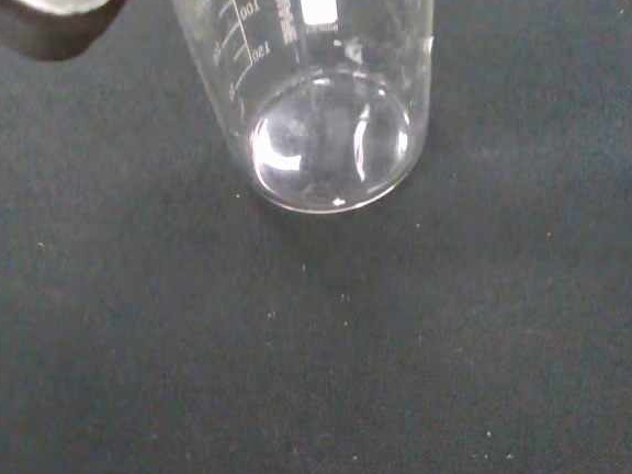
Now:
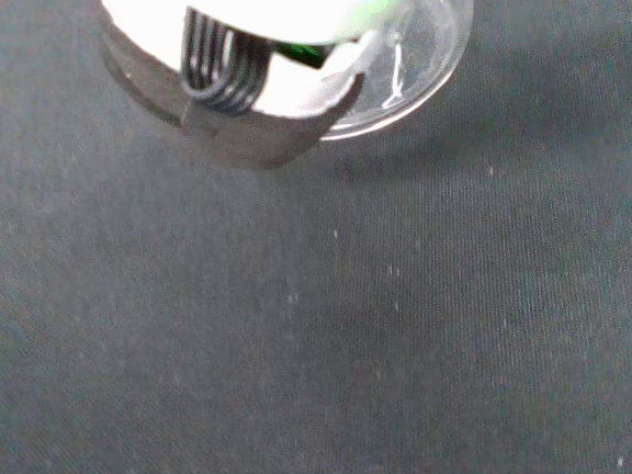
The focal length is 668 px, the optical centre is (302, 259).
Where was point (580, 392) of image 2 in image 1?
[467, 387]
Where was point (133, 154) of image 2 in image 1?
[144, 190]
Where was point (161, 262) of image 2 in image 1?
[168, 280]
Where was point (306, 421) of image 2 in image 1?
[276, 404]
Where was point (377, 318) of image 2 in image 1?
[330, 330]
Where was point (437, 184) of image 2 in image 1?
[378, 229]
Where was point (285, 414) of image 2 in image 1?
[261, 398]
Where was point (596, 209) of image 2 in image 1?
[490, 254]
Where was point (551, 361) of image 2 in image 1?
[449, 365]
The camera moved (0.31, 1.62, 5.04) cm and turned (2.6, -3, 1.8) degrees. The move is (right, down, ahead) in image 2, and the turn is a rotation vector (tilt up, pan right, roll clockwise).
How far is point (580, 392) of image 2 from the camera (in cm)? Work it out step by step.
Match in image 1: (467, 387)
Lens distortion: small
Without the rotation = (467, 387) rotated by (-2.6, 3, -1.8) degrees = (511, 415)
Parallax in x = 511 − 580 = -69 px
Pixels from centre = 511 − 302 = 209 px
Depth = (focal length × move right − pixels from centre × move ahead) / parallax = (668 × 0.31 − 209 × 5.04) / (-69) = (207.08 − 1053.36) / (-69) = -846.28 / (-69) = 12.3 cm
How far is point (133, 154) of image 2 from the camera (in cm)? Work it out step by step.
Match in image 1: (144, 190)
Lens distortion: small
Without the rotation = (144, 190) rotated by (-2.6, 3, -1.8) degrees = (179, 225)
Parallax in y = 225 − 154 = 71 px
Pixels from centre = 225 − 259 = -34 px
Depth = (focal length × move down − pixels from centre × move ahead) / parallax = (668 × 1.62 − (-34) × 5.04) / 71 = (1082.16 − (-171.36)) / 71 = 1253.52 / 71 = 17.7 cm
